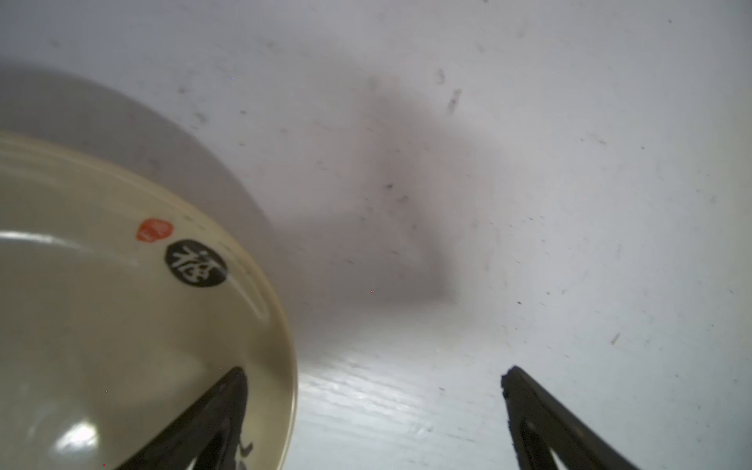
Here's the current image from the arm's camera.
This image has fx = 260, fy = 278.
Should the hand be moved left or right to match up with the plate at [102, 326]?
left
